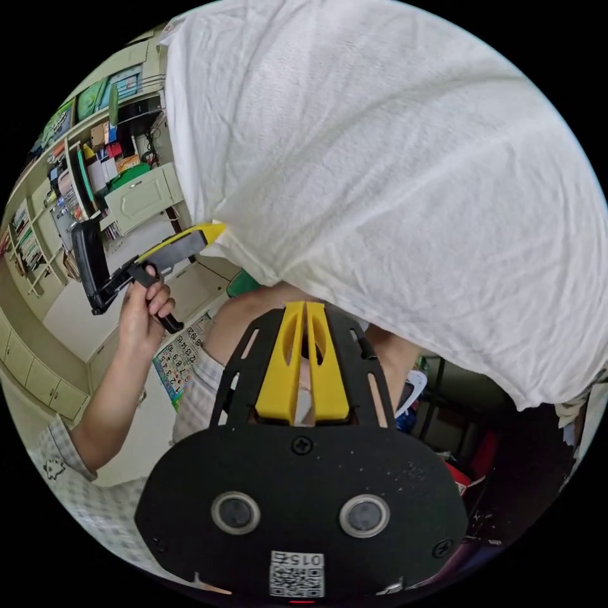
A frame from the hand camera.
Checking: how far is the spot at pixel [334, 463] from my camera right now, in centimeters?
4.0
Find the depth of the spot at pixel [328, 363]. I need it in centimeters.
7.8
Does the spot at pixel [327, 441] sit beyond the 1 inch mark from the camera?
Yes
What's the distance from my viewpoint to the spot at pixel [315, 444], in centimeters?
4.5
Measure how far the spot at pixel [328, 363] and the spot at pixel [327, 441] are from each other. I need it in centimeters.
3.6
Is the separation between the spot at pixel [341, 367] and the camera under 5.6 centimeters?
No
